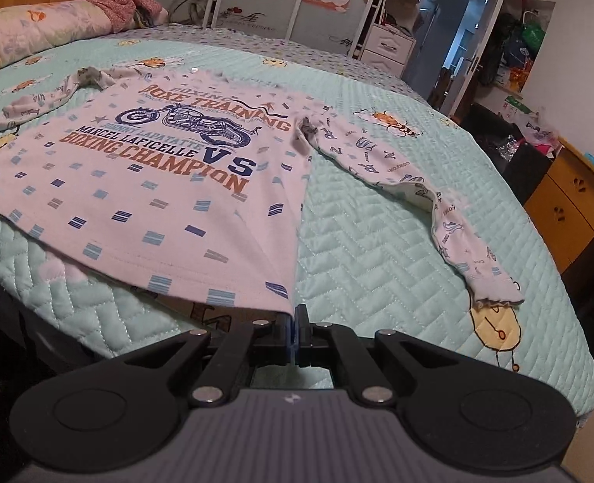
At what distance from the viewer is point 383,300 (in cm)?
19.3

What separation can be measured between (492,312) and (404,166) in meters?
0.22

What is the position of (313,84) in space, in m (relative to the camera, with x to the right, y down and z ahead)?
(0.041, -0.391, 0.645)

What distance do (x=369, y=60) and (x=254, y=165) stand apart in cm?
236.2

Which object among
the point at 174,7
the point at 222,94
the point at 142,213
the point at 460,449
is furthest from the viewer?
the point at 174,7

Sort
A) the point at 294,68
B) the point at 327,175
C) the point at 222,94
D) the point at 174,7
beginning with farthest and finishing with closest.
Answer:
the point at 174,7, the point at 294,68, the point at 222,94, the point at 327,175

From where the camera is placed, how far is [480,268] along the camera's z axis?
0.773ft

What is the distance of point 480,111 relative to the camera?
135.3 centimetres

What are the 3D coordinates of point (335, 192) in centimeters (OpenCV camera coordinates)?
(3.7, -4.8, 27.9)

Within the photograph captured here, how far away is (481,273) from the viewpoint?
0.23 metres

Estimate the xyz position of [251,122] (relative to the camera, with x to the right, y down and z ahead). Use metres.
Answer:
(-0.059, -0.154, 0.348)

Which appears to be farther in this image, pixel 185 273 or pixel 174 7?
pixel 174 7

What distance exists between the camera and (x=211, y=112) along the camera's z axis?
344mm

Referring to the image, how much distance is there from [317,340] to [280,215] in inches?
5.34

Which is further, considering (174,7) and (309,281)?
(174,7)

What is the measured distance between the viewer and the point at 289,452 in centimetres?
4.0

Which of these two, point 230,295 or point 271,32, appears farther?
point 271,32

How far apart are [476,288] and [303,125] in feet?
0.97

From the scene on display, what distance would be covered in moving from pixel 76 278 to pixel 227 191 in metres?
0.14

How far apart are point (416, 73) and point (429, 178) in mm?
4331

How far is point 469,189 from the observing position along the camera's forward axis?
40.9 centimetres

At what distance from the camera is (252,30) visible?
77.16 inches

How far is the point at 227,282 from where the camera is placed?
0.16m
